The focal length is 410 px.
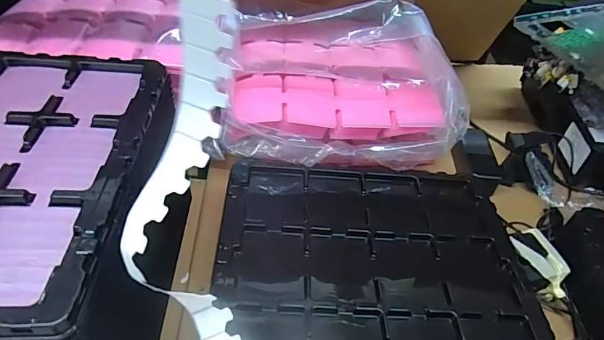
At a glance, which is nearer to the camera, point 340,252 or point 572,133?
point 340,252

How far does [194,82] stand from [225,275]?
0.279 meters

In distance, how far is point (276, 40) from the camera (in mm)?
710

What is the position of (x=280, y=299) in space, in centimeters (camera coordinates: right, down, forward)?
(-2.3, 14.2, 45.2)

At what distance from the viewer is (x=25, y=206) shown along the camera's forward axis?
348 millimetres

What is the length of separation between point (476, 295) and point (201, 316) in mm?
329

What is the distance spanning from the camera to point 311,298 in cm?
45.1

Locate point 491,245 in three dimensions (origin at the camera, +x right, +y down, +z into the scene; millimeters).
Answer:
(248, 99, 530)

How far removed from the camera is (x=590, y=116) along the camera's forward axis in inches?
28.35

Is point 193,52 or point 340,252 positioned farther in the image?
point 340,252

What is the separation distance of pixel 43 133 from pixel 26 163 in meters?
0.039

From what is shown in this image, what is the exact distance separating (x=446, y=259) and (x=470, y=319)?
0.259 feet

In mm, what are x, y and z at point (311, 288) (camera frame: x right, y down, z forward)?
(11, 133, 459)

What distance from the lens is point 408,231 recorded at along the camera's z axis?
20.91 inches

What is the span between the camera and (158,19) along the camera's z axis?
0.630 metres

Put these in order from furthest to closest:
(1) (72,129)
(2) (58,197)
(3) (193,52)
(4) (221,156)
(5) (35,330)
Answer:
(4) (221,156) > (1) (72,129) > (2) (58,197) > (5) (35,330) > (3) (193,52)

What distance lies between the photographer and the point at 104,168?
379 mm

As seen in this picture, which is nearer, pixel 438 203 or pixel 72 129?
pixel 72 129

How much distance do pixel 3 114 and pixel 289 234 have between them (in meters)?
0.334

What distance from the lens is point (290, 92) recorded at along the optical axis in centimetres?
62.1

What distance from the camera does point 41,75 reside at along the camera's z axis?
0.469 m

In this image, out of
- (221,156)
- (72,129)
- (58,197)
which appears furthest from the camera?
(221,156)

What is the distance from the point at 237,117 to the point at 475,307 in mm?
391
